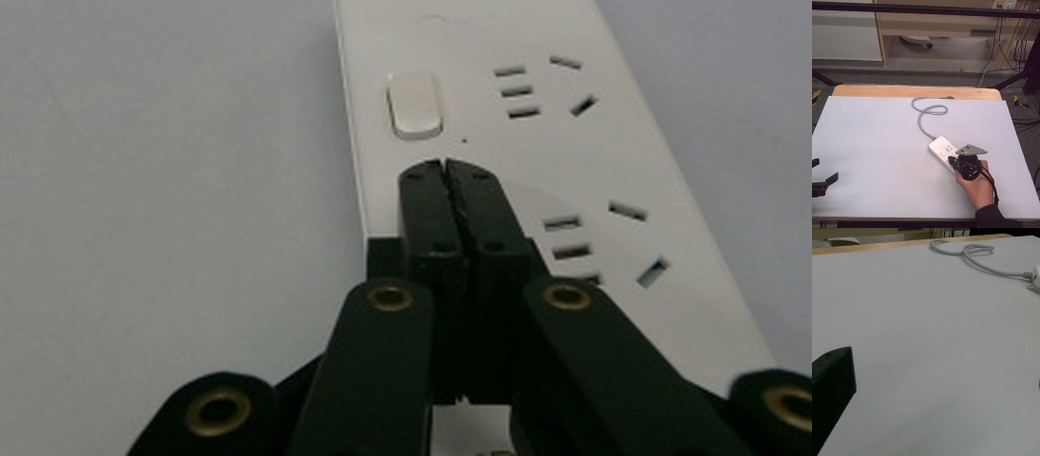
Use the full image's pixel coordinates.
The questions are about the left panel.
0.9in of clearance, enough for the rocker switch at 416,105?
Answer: Yes
